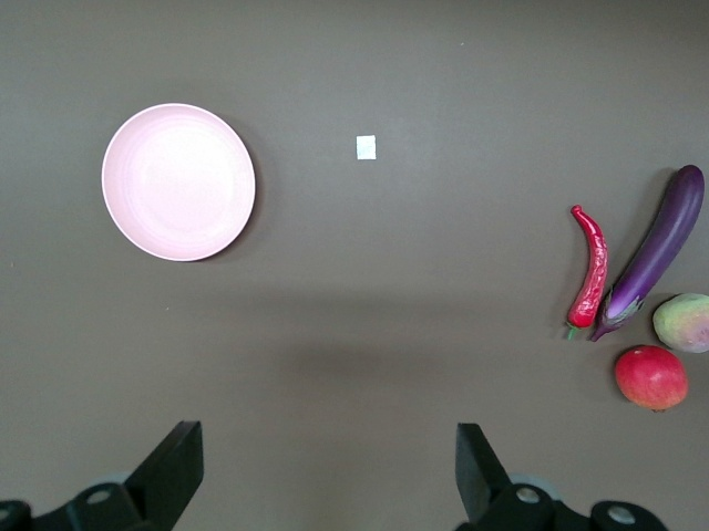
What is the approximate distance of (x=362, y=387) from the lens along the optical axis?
23.72 inches

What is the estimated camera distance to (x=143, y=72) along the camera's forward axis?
552 mm

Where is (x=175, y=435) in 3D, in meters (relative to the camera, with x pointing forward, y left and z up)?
(0.138, 0.059, -0.053)

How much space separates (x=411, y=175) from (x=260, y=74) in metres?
0.233

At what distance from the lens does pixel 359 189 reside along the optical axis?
565 millimetres

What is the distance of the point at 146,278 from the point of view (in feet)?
1.936

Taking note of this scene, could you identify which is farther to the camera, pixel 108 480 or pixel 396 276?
pixel 108 480

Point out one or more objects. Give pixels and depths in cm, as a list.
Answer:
- long purple eggplant [656, 249]: 53.0 cm
- pink plate [178, 183]: 56.7 cm
- curved red chili [596, 271]: 54.6 cm
- round red fruit [653, 377]: 52.8 cm
- small square tag [366, 147]: 55.7 cm

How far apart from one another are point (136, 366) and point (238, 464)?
20.4 centimetres

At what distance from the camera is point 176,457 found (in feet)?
0.428

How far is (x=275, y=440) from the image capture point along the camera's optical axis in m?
0.618

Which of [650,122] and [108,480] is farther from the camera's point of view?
[108,480]

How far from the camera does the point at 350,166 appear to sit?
562 millimetres

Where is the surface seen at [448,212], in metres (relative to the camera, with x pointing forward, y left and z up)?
(0.566, -0.119, 0.076)

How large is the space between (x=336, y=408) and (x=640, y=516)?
1.779 ft

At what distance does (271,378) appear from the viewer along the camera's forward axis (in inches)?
23.81

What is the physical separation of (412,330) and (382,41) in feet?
1.238

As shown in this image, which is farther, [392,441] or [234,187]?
[392,441]
